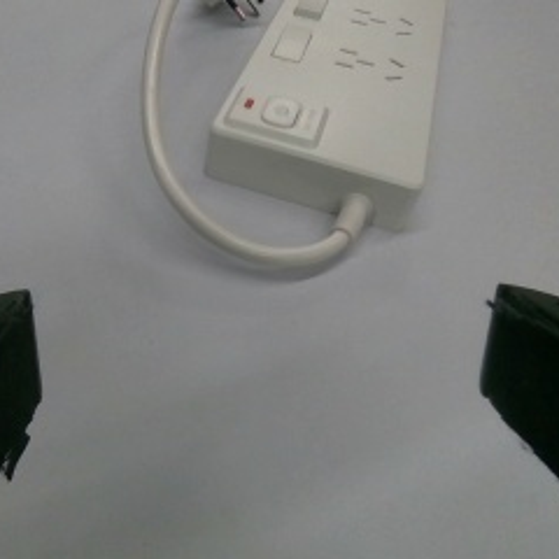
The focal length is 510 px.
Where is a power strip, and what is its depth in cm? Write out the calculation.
Location: (322, 122)
Opposite edges: (232, 92), (429, 116)
Span in the image = √((429 - 232)² + (116 - 92)²) = 198 px
Physical span ≈ 8.5 cm
Distance from the camera = focal length × physical span / span in the image = 510 × 8.5 / 198 = 21.9 cm
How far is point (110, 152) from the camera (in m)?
0.22
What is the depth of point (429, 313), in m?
0.18
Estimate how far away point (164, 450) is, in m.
0.15
